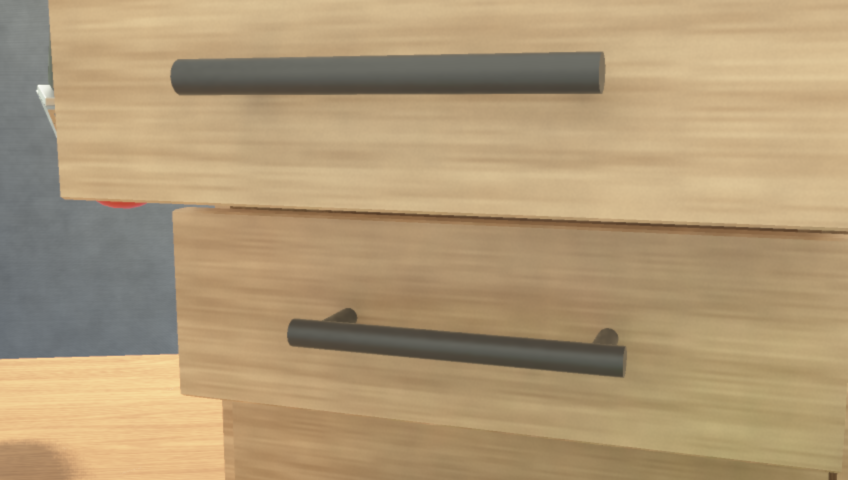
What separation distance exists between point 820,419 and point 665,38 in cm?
15.6

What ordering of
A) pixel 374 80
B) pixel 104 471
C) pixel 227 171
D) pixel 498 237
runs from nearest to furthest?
1. pixel 374 80
2. pixel 227 171
3. pixel 498 237
4. pixel 104 471

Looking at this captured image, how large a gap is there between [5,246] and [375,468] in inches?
71.87

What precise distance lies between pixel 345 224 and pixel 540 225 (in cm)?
8.1

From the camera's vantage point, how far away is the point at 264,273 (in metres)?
0.394

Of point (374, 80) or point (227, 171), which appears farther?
point (227, 171)

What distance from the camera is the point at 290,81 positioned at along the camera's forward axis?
0.263m

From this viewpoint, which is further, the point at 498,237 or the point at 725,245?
the point at 498,237

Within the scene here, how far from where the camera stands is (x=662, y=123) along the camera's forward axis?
26.5cm

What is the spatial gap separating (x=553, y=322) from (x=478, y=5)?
0.435 ft

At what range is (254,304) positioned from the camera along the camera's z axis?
0.398 m

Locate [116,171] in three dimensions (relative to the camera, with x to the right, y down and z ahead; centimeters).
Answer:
(-10.9, -2.4, 32.9)

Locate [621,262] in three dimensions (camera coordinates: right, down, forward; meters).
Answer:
(0.073, 0.008, 0.343)

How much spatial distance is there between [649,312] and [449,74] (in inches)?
5.58

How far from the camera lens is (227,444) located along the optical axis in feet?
1.572

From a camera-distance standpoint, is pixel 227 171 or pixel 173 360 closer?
pixel 227 171

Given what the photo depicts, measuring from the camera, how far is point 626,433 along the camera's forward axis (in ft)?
1.155

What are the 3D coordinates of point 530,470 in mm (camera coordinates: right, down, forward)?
(48, 103, 414)

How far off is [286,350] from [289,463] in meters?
0.086

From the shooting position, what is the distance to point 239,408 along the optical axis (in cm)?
46.0

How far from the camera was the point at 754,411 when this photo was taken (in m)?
0.335

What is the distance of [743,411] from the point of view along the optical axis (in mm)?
337

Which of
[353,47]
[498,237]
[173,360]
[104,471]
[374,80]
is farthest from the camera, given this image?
[173,360]
